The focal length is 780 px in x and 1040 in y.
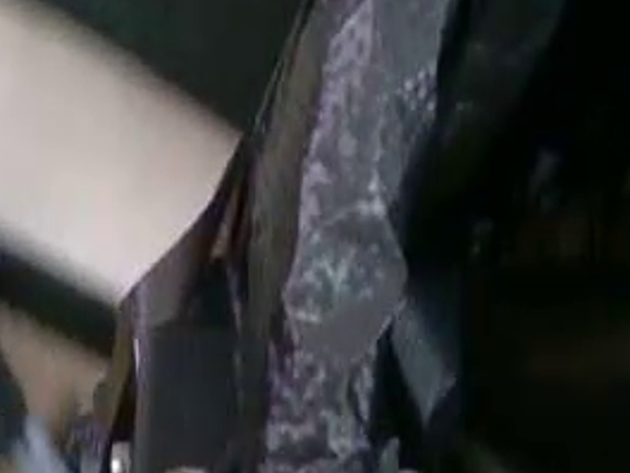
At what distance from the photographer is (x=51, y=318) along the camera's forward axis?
495mm

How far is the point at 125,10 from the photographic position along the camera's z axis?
34.0 centimetres

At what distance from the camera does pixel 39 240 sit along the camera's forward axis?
45.5 cm

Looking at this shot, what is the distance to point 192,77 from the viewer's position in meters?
0.365

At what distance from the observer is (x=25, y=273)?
1.539 feet

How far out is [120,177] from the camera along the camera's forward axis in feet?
1.443

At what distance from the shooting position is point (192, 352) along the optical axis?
0.129 meters

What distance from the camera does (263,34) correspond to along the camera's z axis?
36.1 centimetres

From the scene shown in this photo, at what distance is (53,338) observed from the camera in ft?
1.652
